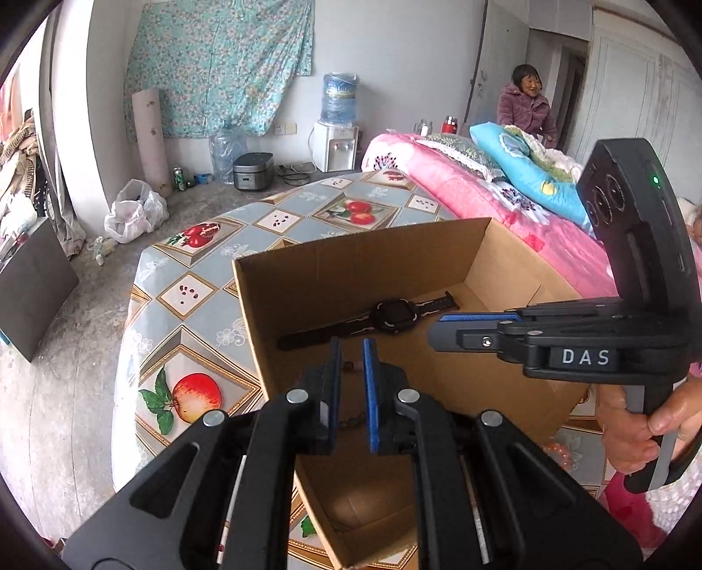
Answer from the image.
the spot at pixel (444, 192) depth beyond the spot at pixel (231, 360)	0.350 metres.
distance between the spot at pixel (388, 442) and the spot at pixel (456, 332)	0.080 metres.
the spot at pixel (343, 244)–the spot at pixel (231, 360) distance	0.164 metres.
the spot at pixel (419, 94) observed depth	1.859 metres.
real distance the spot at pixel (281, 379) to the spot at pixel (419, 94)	2.409 metres.
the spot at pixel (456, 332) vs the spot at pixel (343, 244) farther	The spot at pixel (343, 244).
